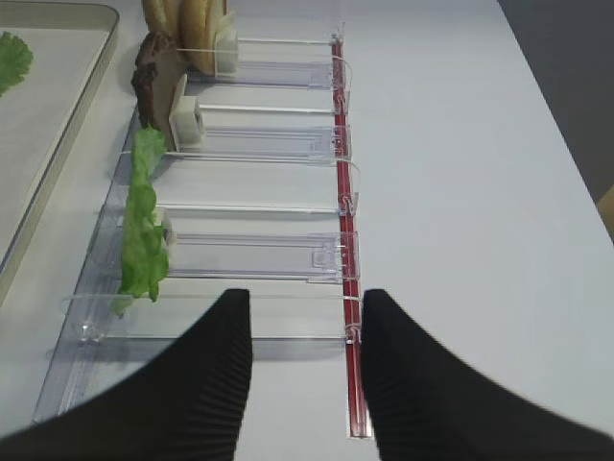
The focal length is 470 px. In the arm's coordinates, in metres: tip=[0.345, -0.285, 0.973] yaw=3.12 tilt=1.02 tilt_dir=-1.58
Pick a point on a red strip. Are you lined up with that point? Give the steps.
Red strip: pixel (359, 426)
Where the gripper would land, going straight down: (312, 449)
Offset right in the image ≈ 0.027 m
Offset up in the image ≈ 0.012 m
Image right, in the arm's axes = (cos(yaw), sin(yaw)) = (cos(3.12), sin(3.12)) = (-1.000, 0.022)
Image up, in the arm's axes = (-sin(yaw), cos(yaw)) = (-0.022, -1.000)
Move = offset right · image right + offset up · image up = 0.027 · (-1.000, 0.022) + 0.012 · (-0.022, -1.000) = (-0.027, -0.011) m
New position = tip + move = (0.345, -0.285) + (-0.027, -0.011) = (0.318, -0.296) m
Distance to move = √((-0.027)² + (-0.011)²) = 0.029 m
Lined up (within 0.02 m)? 0.029 ≥ 0.02, so no
